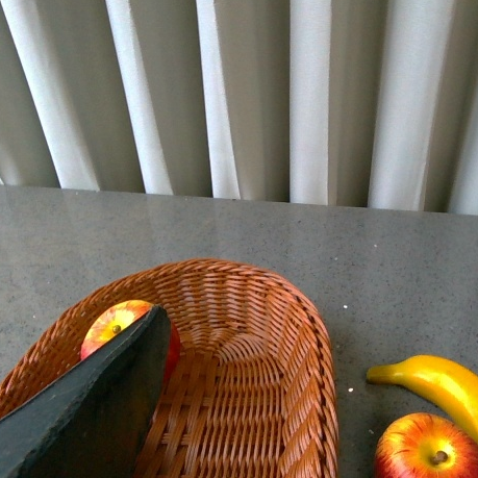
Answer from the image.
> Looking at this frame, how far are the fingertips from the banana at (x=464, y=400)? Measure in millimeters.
278 mm
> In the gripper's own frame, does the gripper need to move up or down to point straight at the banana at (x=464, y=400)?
down
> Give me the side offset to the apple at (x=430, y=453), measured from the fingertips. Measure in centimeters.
7.8 cm to the right
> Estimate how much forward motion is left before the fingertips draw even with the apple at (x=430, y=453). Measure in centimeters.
8.2 cm
